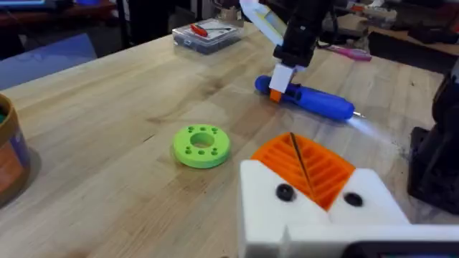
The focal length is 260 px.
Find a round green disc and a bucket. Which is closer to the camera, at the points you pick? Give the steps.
Round green disc: at (201, 140), depth: about 42.8 cm
Bucket: at (15, 156), depth: about 30.2 cm
Compare the depths: 30.2 < 42.8
Closer to the camera: bucket
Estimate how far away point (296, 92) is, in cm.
51.9
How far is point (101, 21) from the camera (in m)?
3.320
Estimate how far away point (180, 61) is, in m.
0.675
